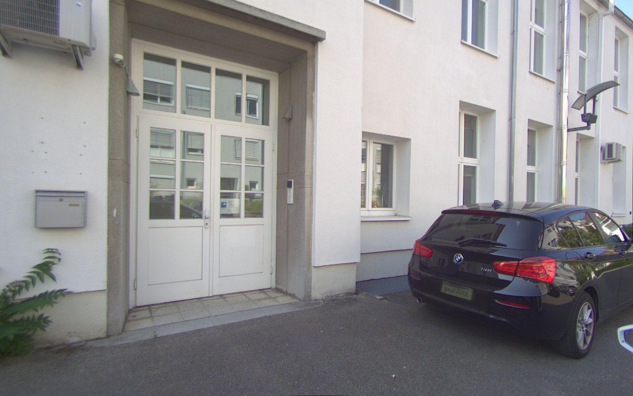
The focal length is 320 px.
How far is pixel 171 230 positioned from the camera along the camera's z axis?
4260 millimetres

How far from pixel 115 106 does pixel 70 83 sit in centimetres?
39

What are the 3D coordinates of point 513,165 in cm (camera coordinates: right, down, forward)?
(487, -84, 815)

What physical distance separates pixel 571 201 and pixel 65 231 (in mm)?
13431

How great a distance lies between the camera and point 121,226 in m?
3.58

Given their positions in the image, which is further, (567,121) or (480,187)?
(567,121)

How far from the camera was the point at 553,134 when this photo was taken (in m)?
9.20

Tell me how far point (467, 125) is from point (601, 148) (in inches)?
233

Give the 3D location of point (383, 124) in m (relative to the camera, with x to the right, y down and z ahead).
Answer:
(1.17, -1.31, 5.82)

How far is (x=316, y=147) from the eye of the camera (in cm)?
443

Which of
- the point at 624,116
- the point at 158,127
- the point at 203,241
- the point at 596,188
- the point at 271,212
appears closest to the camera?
the point at 158,127

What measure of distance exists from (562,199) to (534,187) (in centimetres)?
104

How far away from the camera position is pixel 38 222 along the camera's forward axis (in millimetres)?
2813

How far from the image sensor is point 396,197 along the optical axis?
642 cm

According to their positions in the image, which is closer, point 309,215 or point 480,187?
point 309,215

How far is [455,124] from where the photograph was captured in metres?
7.49

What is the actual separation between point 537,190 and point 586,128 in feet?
10.2

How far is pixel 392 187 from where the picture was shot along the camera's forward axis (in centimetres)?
649

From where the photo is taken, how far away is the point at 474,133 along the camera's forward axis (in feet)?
26.0

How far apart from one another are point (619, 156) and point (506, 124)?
7780 millimetres

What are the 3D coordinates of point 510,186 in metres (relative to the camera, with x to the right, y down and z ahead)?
(4.71, -0.33, 7.97)

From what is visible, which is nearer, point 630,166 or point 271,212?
point 271,212

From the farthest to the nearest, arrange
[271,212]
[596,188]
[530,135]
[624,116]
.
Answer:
[624,116] > [596,188] > [530,135] > [271,212]
